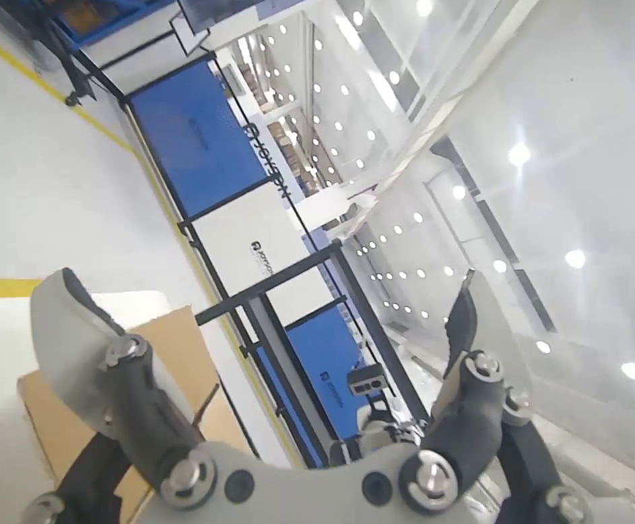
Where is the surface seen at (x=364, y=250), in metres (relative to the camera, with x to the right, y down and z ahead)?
(0.997, -0.234, 6.884)

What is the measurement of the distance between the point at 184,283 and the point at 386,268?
16.347ft

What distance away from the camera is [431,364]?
6661 millimetres

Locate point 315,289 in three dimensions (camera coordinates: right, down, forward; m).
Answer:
(-0.021, 0.277, 3.211)

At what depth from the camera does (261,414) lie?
3.021 meters

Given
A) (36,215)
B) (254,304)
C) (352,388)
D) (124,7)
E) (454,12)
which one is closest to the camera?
(352,388)

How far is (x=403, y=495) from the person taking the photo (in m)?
0.054

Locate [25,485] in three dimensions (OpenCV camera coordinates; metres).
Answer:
(-0.289, 0.222, 0.288)

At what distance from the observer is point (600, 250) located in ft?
13.017

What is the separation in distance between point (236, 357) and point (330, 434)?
6.773 ft

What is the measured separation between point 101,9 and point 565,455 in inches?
304.40

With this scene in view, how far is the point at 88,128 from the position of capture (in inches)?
89.13

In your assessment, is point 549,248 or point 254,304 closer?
point 254,304

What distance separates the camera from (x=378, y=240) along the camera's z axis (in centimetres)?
690.5

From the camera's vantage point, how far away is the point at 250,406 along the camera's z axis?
9.567ft

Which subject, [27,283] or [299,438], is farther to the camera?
[299,438]

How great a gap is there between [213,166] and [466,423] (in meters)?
3.477

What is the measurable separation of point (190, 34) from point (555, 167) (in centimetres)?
445.7

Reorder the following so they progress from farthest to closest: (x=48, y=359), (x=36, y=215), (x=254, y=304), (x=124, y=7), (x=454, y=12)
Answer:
(x=454, y=12)
(x=124, y=7)
(x=36, y=215)
(x=254, y=304)
(x=48, y=359)

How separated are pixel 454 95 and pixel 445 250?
2810 mm

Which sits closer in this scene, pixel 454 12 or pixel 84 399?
pixel 84 399

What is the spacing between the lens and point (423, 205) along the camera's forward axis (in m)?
6.269

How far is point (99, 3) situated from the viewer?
7.491ft
